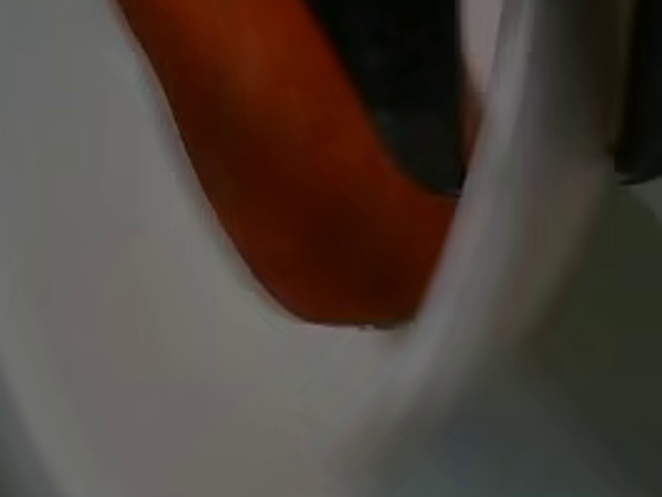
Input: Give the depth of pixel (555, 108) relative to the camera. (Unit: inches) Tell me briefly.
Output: In this image, the depth of pixel (555, 108) is roughly 3.2 inches.
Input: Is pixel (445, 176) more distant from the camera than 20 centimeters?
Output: No.
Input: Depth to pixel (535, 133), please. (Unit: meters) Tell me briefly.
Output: Pixel (535, 133) is at a depth of 0.082 meters.
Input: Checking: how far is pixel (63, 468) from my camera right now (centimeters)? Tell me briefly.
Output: In camera coordinates, pixel (63, 468) has a depth of 18.9 centimeters.
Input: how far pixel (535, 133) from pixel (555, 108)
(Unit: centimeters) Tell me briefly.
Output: From pixel (535, 133) to pixel (555, 108) it is 0.3 centimeters.
